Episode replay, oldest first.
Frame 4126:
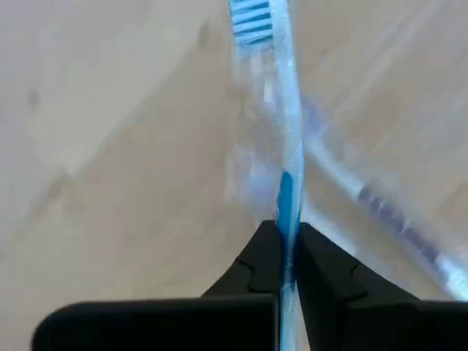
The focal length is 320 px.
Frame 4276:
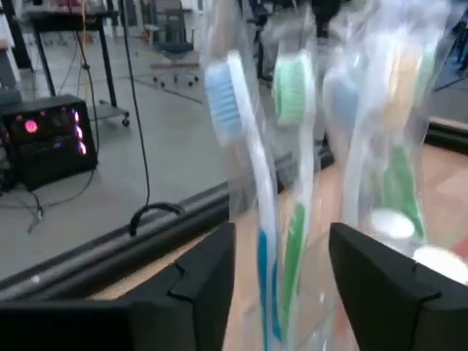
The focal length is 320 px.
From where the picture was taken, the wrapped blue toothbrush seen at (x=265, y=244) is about 11.4 centimetres away.
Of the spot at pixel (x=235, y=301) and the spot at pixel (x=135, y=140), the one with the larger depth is the spot at pixel (x=135, y=140).
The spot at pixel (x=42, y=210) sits 182.1 centimetres from the camera.
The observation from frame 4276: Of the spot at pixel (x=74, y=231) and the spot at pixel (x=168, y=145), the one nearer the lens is the spot at pixel (x=74, y=231).
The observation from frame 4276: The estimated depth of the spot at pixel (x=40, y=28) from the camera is 244.9 centimetres.
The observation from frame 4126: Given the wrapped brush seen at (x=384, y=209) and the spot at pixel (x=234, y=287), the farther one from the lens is the wrapped brush seen at (x=384, y=209).
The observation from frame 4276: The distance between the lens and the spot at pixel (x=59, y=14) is 245.0 centimetres.
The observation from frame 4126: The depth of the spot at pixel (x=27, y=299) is 16.6 centimetres.
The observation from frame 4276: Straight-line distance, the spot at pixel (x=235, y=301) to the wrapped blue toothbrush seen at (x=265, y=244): 13.1 centimetres.
